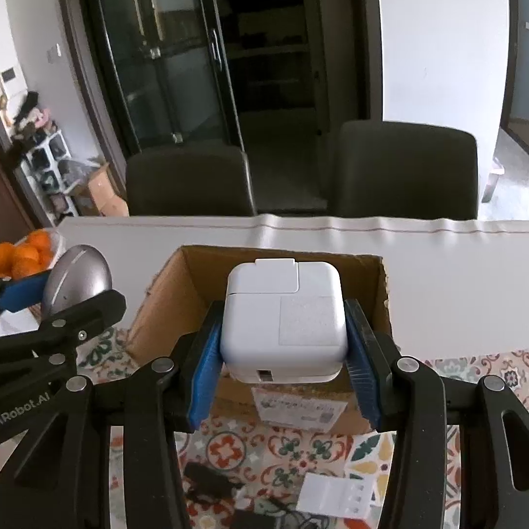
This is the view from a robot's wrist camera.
> What's nearer the camera in this picture, the white power adapter or the cardboard box @ (194, 278)?
white power adapter
> will need to grip the white power adapter, how wide is it
I need it in millimetres. No need to be exact. Just the number.
42
